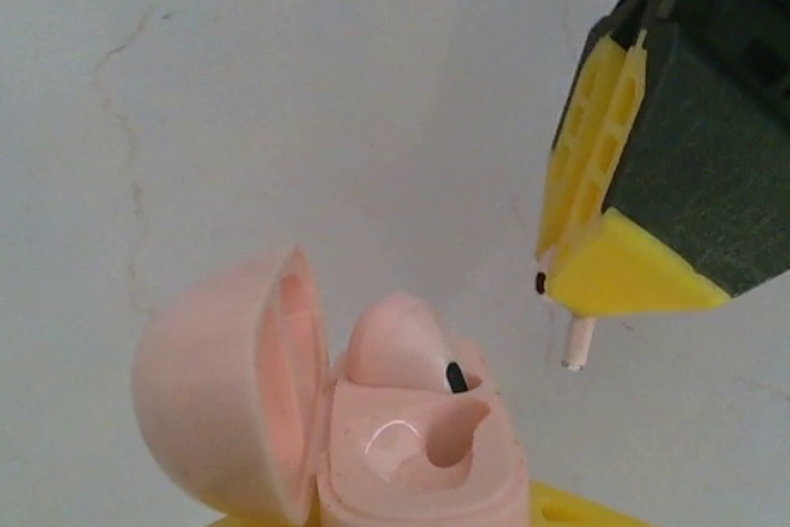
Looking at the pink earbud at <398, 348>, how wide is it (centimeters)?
roughly 1.2 cm

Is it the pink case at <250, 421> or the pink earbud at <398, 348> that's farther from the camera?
the pink earbud

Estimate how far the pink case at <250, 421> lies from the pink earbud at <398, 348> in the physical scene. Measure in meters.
roughly 0.024 m

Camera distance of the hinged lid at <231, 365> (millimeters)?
roughly 60 mm

